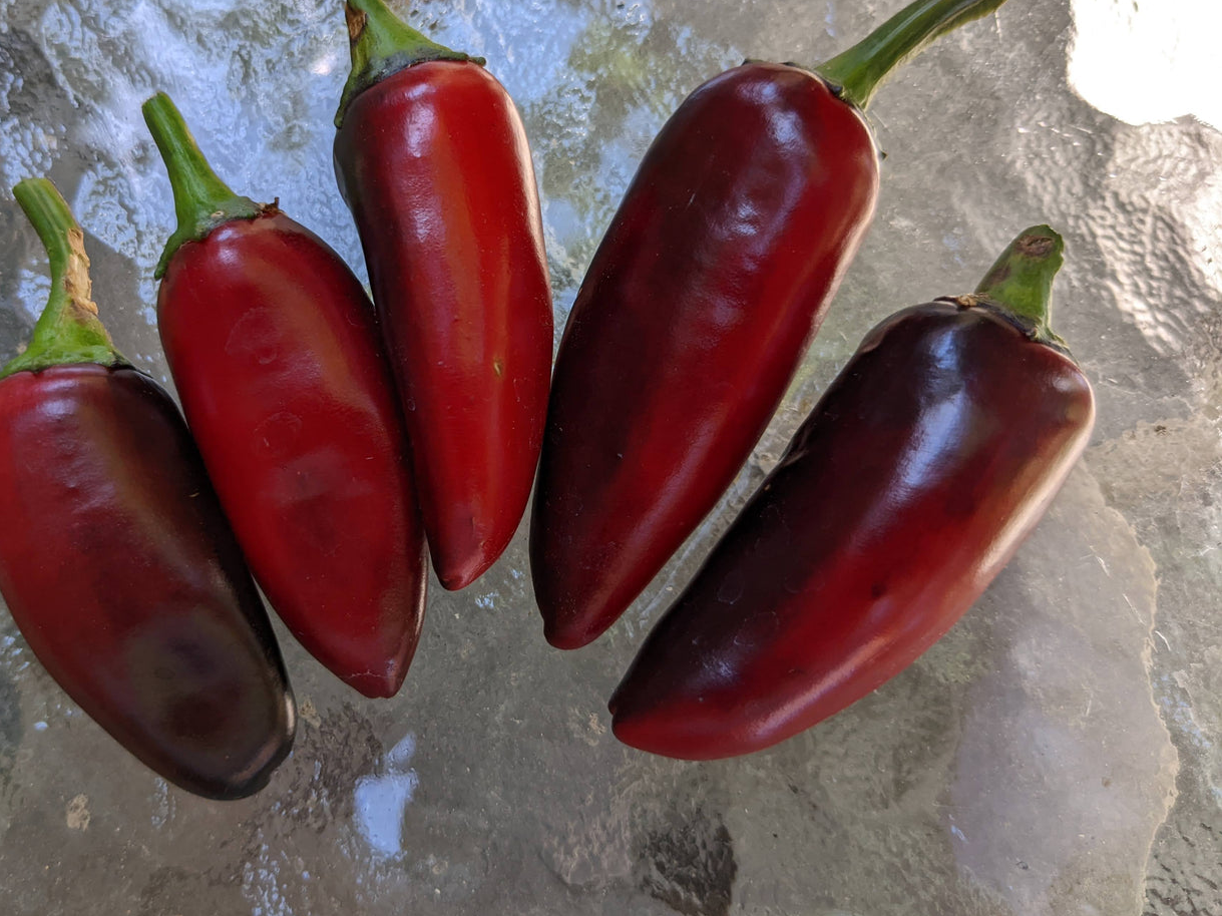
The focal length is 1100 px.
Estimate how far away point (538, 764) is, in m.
0.154
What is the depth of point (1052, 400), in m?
0.121
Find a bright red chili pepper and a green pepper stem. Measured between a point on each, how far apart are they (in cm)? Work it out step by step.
Bright red chili pepper: pixel (705, 312), depth ~ 12.6 cm
Green pepper stem: pixel (67, 293), depth ~ 13.6 cm
Difference across the image ~ 7.7 cm
Depth difference = 13.6 - 12.6 = 1.0 cm
Straight-line distance = sqrt(difference across the image**2 + depth difference**2) = sqrt(7.7**2 + 1.0**2) = 7.8 cm
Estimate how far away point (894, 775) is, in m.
0.150
